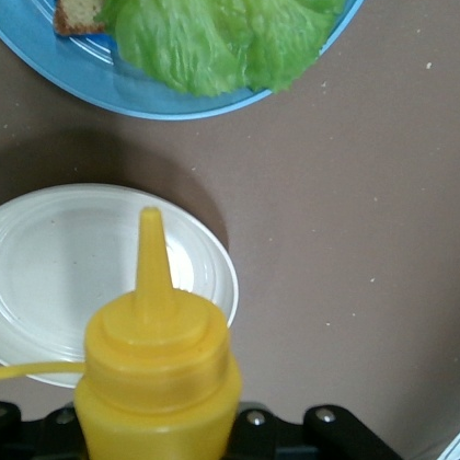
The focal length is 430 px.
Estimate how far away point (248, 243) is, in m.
0.316
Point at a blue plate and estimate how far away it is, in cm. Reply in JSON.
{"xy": [26, 32], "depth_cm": 20.1}
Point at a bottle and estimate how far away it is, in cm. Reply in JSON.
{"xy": [158, 394], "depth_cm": 9.6}
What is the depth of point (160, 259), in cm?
10.5
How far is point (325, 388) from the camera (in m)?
0.440
